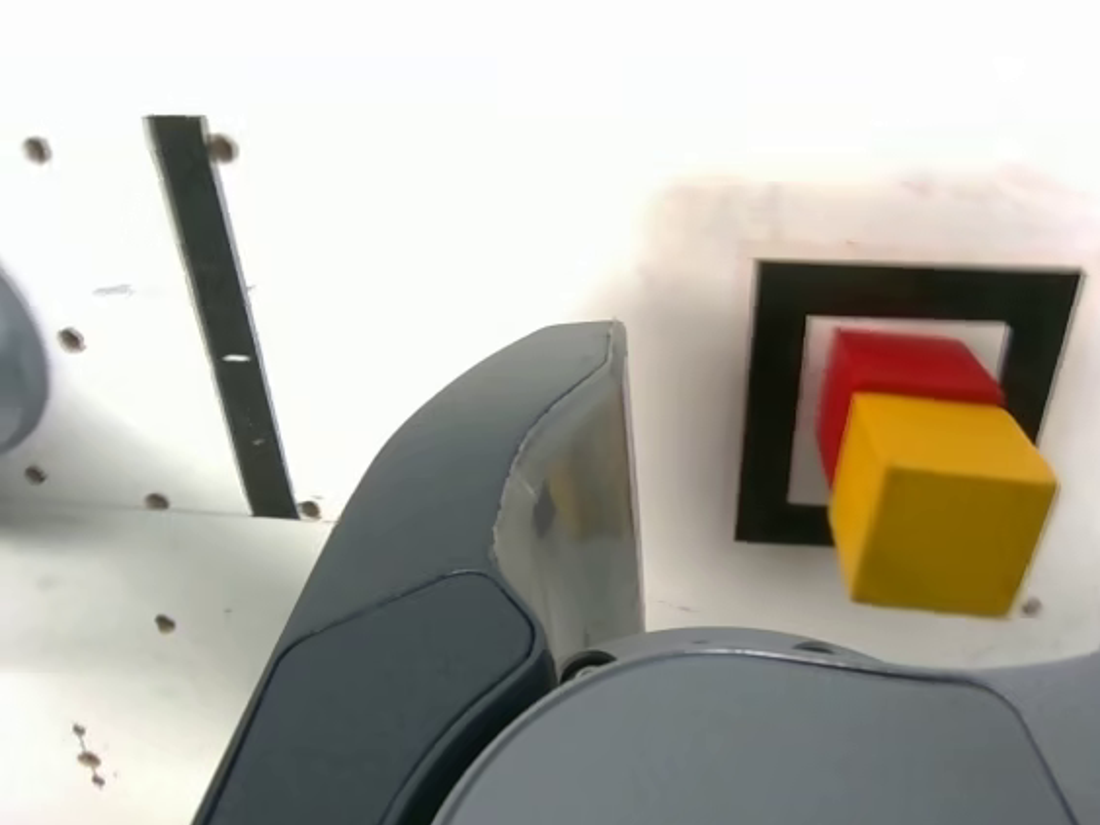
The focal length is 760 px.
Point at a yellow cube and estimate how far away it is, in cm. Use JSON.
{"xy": [944, 492], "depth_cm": 17.5}
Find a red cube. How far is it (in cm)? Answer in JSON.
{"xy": [870, 361], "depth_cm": 22.0}
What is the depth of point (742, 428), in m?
0.261
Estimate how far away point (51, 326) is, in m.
0.271
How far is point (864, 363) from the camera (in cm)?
21.9
